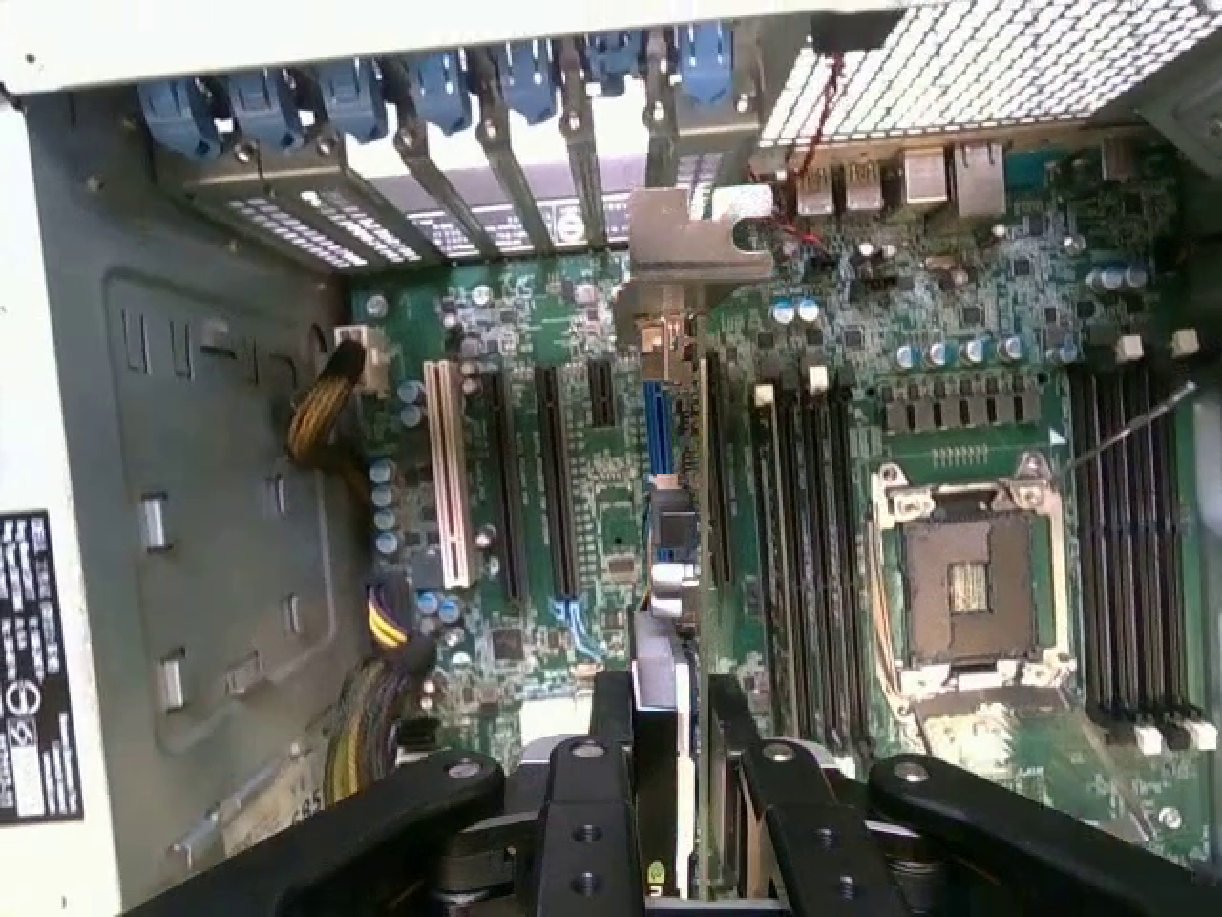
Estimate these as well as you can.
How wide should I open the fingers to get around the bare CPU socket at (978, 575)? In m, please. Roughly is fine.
0.05 m
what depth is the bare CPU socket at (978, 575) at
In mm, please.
291 mm
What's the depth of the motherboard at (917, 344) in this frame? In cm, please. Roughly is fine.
29 cm
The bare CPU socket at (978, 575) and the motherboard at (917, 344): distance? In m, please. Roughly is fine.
0.09 m
